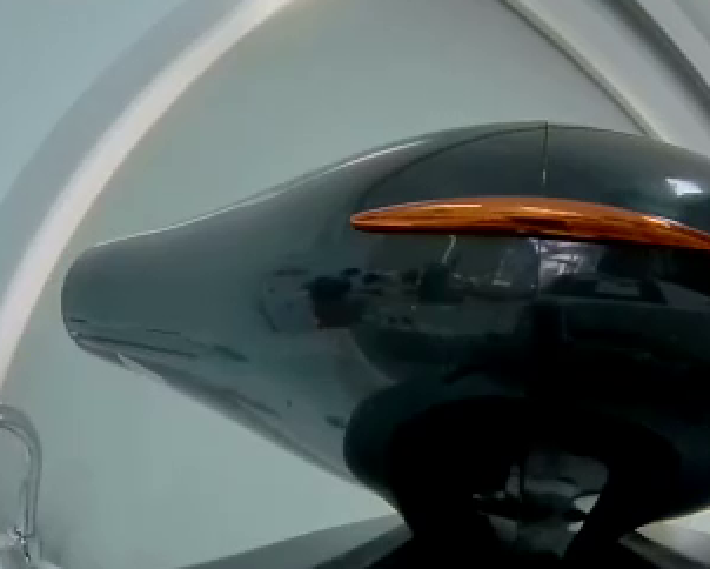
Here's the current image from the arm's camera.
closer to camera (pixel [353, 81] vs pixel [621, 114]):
pixel [353, 81]
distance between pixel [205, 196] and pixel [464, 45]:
0.749 m
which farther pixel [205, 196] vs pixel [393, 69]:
pixel [393, 69]
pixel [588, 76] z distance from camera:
0.996 m
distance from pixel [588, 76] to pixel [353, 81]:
0.863 m
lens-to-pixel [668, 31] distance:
0.799 m
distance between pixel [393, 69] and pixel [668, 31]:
1.005 m
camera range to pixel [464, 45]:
0.876 m
